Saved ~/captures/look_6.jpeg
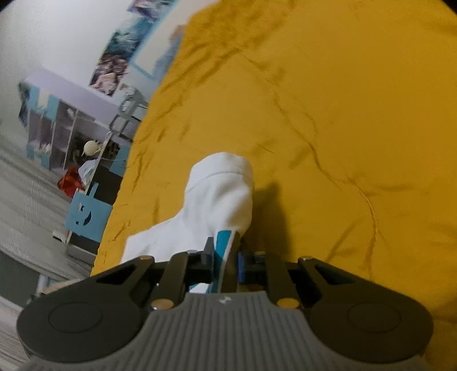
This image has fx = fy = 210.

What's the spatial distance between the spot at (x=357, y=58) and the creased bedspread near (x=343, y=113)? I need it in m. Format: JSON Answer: {"estimate_m": 0.078}
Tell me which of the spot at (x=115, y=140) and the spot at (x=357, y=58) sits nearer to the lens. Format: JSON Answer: {"estimate": "spot at (x=357, y=58)"}
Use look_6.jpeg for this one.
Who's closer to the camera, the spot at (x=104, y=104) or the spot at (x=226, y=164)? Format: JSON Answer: {"estimate": "spot at (x=226, y=164)"}
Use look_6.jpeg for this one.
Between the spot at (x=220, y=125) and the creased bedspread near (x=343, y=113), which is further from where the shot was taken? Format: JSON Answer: {"estimate": "spot at (x=220, y=125)"}
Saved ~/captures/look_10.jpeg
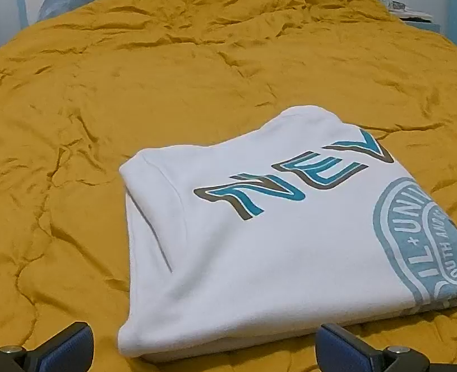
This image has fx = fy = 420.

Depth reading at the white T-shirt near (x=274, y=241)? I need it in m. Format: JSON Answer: {"estimate_m": 0.294}
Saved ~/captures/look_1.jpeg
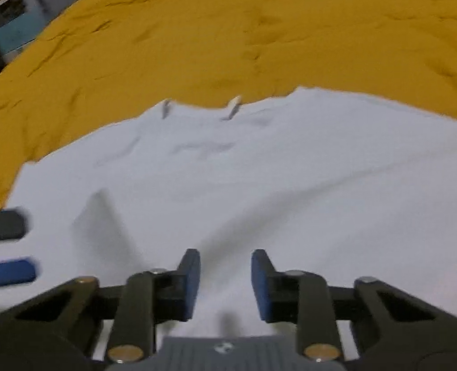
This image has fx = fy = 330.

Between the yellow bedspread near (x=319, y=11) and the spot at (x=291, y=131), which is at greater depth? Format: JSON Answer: {"estimate": "yellow bedspread near (x=319, y=11)"}
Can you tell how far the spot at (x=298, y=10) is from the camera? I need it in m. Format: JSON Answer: {"estimate_m": 0.516}
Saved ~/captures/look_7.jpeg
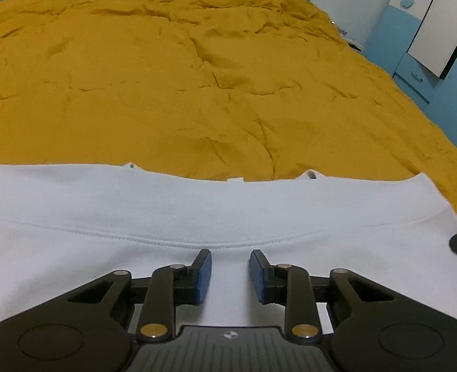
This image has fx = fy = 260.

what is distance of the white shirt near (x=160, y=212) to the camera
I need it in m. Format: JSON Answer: {"estimate_m": 0.147}
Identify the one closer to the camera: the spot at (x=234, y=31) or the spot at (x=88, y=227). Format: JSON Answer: {"estimate": "spot at (x=88, y=227)"}
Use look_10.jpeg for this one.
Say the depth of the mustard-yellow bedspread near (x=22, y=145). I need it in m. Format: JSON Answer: {"estimate_m": 0.556}
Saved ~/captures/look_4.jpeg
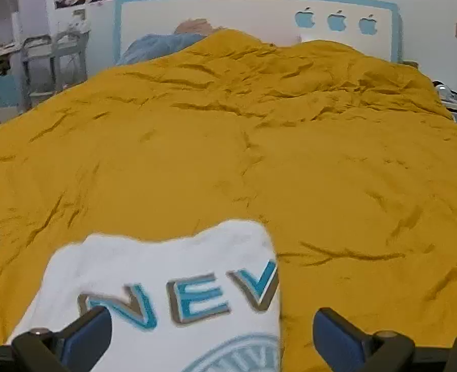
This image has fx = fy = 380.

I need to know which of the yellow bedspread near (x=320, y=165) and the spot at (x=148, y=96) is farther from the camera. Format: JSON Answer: {"estimate": "spot at (x=148, y=96)"}
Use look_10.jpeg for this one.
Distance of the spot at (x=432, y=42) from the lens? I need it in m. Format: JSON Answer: {"estimate_m": 1.023}
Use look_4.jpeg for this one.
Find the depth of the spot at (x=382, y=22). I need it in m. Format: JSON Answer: {"estimate_m": 1.722}
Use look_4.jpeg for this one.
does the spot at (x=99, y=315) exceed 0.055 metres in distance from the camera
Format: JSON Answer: {"estimate": true}
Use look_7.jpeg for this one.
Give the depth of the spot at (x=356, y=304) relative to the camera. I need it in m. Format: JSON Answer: {"estimate_m": 0.065}
